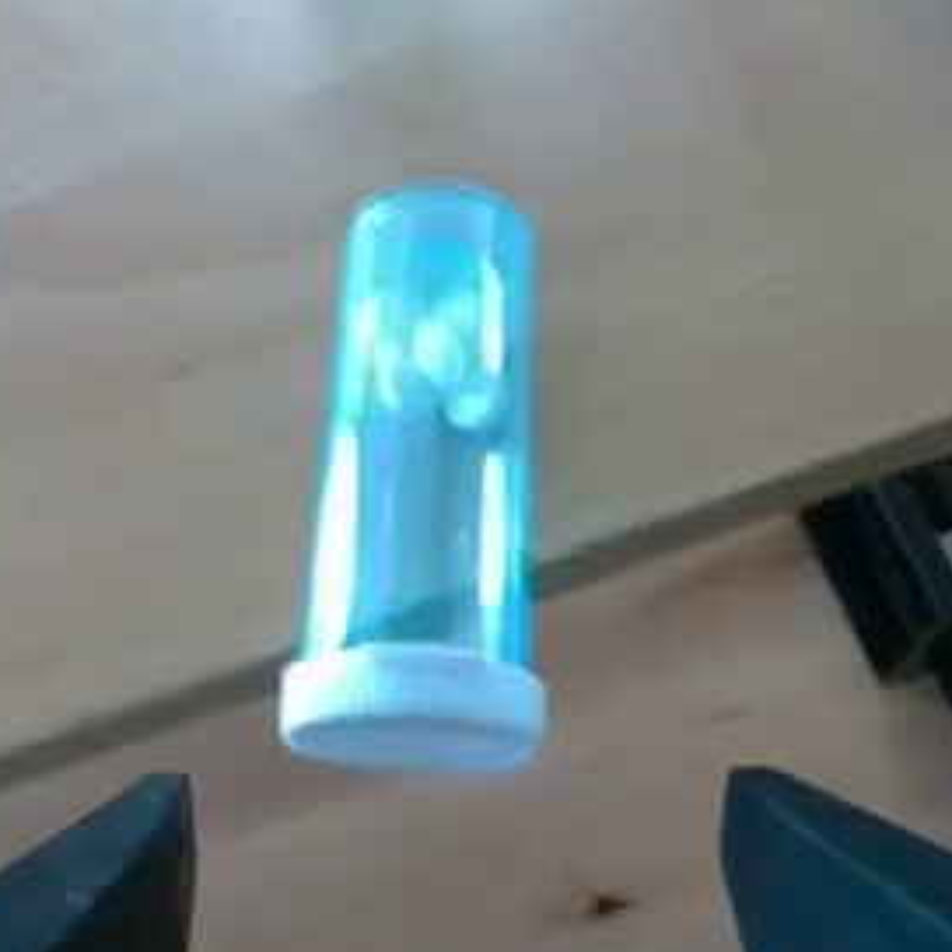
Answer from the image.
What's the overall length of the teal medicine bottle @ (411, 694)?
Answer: around 0.069 metres
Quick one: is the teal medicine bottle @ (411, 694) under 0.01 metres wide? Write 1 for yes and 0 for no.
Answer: 0
